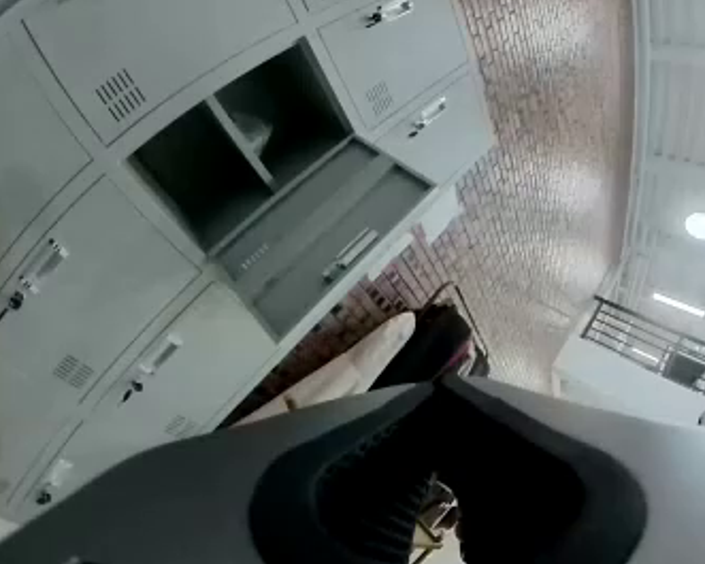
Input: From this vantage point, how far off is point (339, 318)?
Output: 1.53 metres.
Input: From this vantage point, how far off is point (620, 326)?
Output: 3.96 metres.
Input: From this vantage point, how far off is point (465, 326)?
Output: 1.50 metres.
